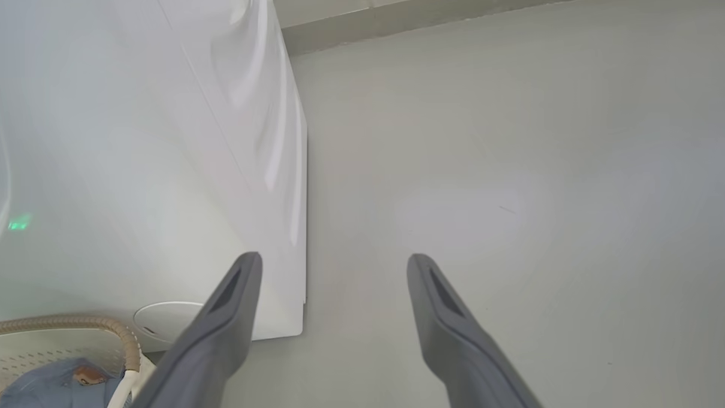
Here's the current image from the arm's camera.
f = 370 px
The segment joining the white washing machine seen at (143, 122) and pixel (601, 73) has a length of 74.1 centimeters.
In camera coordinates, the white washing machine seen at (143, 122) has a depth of 17.9 centimeters.
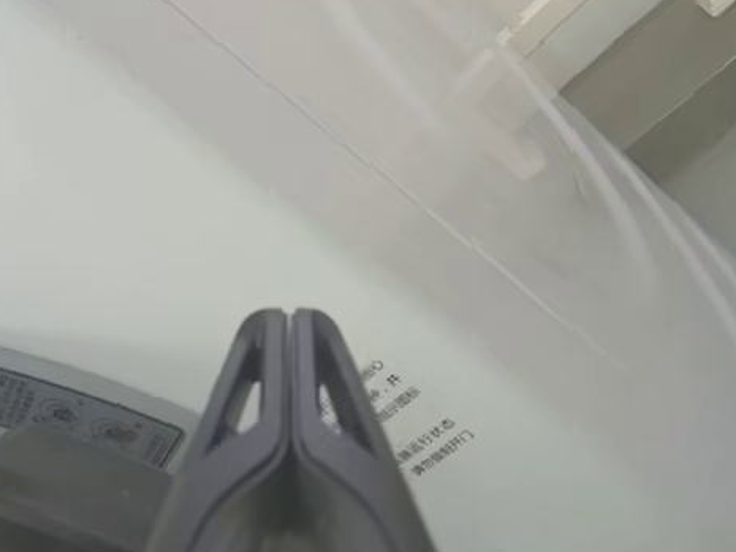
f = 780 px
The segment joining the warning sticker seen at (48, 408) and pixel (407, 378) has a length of 8.7 centimeters.
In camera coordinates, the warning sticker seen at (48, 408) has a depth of 18.5 centimeters.
